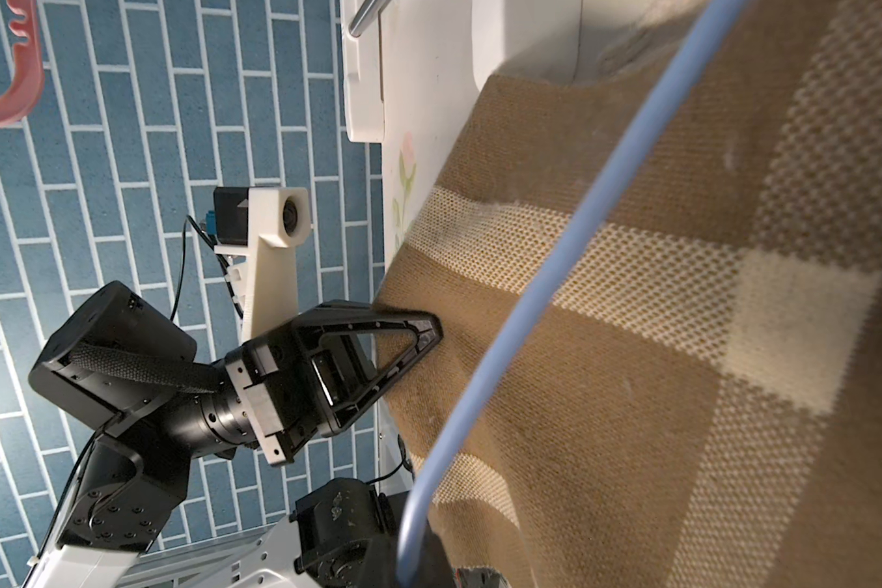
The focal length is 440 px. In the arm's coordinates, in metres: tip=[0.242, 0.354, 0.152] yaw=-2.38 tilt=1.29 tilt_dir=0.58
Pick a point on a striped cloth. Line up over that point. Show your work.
Striped cloth: at (729, 486)
Where the gripper would land: (679, 484)
Error right in the image ≈ 0.010 m
Error up in the image ≈ 0.007 m
Image right, in the arm's axes = (cos(yaw), sin(yaw)) = (cos(-2.38), sin(-2.38)) = (-0.724, -0.690)
Image up, in the arm's axes = (-sin(yaw), cos(yaw)) = (0.690, -0.724)
Move = error right × image right + error up × image up = 0.010 × (-0.724, -0.690) + 0.007 × (0.690, -0.724) = (-0.002, -0.012) m
Target = tip + move = (0.242, 0.354) + (-0.002, -0.012) = (0.240, 0.342) m
Length of the move = √((-0.002)² + (-0.012)²) = 0.012 m
Already lined up (within 0.02 m)? 0.012 < 0.02, so yes
